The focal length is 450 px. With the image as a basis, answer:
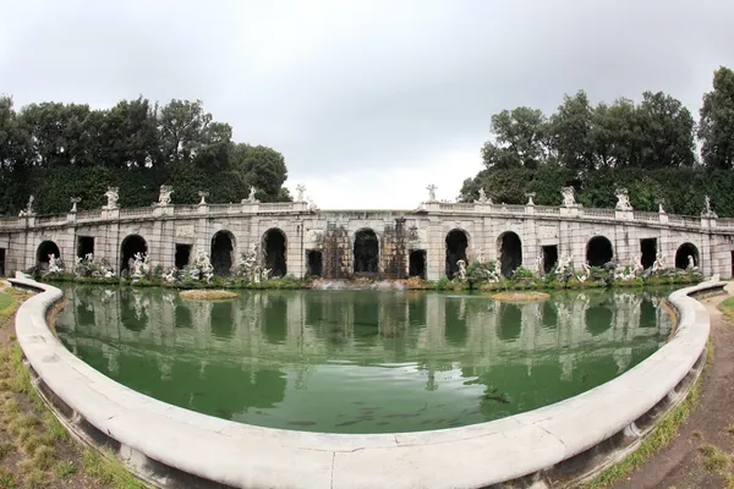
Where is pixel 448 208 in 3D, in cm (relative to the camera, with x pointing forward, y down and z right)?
(3741, -299, 675)

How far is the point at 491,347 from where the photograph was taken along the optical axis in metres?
12.4

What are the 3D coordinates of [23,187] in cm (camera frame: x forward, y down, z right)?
(4375, -552, -3328)

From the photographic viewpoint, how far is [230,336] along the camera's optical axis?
13.9 m

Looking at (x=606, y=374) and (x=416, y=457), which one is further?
(x=606, y=374)

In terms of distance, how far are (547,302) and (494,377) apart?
14347 millimetres

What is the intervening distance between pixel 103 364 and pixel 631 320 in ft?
54.3

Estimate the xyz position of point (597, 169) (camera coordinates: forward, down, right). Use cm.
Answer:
(4541, -757, 2321)

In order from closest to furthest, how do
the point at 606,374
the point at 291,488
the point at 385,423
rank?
1. the point at 291,488
2. the point at 385,423
3. the point at 606,374

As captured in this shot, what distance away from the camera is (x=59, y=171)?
43.6 meters

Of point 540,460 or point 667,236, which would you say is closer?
point 540,460

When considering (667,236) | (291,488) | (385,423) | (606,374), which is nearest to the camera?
(291,488)

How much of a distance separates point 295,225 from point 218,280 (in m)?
8.05

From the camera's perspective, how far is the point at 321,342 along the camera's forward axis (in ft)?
43.9

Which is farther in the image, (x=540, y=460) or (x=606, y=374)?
(x=606, y=374)

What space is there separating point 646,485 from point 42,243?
46772 mm

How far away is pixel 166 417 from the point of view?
16.5 feet

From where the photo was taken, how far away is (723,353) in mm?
8859

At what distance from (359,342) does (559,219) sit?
93.4 ft

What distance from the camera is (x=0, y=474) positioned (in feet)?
15.4

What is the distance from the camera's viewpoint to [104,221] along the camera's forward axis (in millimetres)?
37594

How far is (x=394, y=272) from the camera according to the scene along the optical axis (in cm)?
3612

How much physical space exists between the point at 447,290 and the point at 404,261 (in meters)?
5.87
